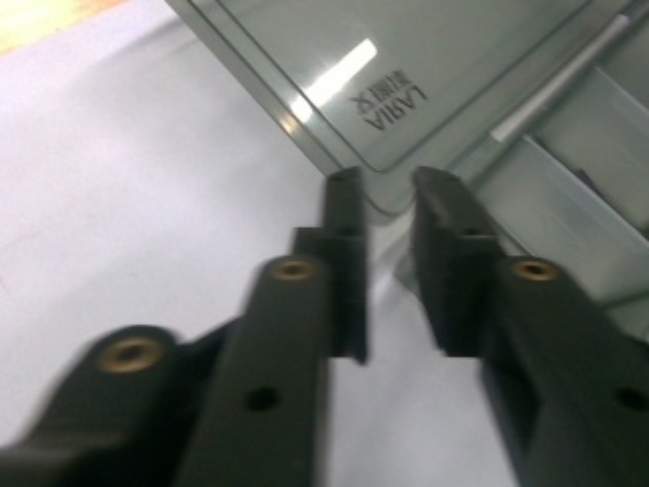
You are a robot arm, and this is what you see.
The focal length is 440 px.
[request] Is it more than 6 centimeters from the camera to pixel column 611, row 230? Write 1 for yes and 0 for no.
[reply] 1
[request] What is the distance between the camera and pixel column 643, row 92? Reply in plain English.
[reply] The estimated depth of pixel column 643, row 92 from the camera is 17.9 centimeters.
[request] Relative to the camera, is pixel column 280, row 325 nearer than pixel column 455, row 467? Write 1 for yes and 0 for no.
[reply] 1
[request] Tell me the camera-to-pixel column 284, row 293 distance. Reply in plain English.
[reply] The estimated depth of pixel column 284, row 293 from the camera is 7.6 centimeters.
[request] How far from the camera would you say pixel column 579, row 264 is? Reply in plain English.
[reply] From where the picture was taken, pixel column 579, row 264 is about 14.4 centimeters away.
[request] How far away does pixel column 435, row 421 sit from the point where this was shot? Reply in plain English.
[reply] Looking through the camera, pixel column 435, row 421 is about 13.8 centimeters away.
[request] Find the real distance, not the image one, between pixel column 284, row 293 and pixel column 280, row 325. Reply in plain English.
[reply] Straight-line distance, pixel column 284, row 293 to pixel column 280, row 325: 0.9 centimeters.
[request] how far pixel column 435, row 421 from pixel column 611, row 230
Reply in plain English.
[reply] The vector from pixel column 435, row 421 to pixel column 611, row 230 has a length of 8.1 centimeters.
